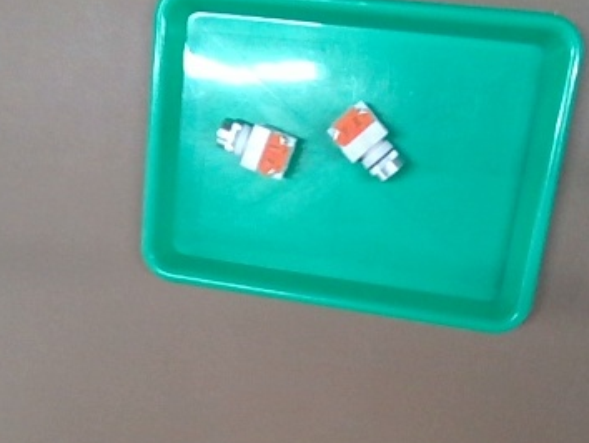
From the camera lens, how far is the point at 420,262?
55.9 cm

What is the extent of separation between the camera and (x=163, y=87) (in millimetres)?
555

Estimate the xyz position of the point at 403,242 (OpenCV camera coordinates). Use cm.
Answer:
(9.4, 1.9, 56.0)

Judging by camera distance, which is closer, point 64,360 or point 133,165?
point 133,165

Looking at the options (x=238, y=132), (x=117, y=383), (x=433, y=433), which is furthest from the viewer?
(x=117, y=383)

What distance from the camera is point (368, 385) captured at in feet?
1.924

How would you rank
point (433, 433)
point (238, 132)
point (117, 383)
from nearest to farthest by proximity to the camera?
point (238, 132) → point (433, 433) → point (117, 383)

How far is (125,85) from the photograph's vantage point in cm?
57.8

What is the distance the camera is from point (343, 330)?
1.910 ft

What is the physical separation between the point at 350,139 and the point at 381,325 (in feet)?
0.558

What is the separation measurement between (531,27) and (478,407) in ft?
1.060

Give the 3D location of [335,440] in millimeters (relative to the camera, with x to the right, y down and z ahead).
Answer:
(39, 208, 601)

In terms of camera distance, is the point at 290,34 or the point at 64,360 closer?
the point at 290,34

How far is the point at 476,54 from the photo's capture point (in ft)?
1.720

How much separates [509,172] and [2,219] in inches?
18.47

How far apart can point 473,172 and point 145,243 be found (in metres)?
0.291

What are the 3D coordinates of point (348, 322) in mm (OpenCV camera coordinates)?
(49, 91, 580)

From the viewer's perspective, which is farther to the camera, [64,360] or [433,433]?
[64,360]

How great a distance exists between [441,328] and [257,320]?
16.7 cm

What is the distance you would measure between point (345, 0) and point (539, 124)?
18.2 centimetres

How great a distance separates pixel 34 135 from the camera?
1.972ft

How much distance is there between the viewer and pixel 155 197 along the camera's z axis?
0.572m

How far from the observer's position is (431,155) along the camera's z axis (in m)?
0.544
